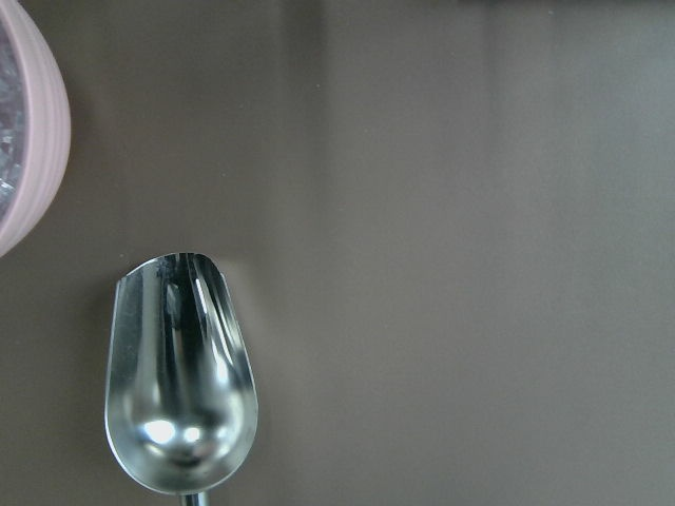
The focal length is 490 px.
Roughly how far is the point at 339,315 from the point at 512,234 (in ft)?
0.41

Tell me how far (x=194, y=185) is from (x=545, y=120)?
229 mm

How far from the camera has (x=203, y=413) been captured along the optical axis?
32.3 centimetres

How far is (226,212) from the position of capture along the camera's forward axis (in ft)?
1.06

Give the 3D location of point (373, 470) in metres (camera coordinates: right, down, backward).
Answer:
(0.025, 0.157, -0.350)

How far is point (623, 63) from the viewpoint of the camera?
0.30m

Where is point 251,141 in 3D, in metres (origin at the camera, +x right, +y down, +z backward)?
(-0.056, -0.071, -0.315)

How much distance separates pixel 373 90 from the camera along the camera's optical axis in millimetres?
308

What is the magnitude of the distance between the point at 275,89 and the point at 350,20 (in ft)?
0.20

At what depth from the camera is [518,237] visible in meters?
0.32

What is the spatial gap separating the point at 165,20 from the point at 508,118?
225mm

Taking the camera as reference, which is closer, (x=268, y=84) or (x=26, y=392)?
(x=268, y=84)

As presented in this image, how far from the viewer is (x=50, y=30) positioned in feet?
1.01

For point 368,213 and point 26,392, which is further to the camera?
point 26,392

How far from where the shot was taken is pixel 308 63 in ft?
1.01

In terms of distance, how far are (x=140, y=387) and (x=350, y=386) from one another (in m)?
0.14

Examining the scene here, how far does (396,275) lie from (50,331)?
244mm

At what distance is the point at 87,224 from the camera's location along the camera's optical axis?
32.7cm

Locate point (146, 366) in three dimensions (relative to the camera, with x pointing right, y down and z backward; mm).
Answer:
(-127, 76, -320)

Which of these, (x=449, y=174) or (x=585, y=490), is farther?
(x=585, y=490)

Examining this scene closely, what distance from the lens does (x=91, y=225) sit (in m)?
0.33
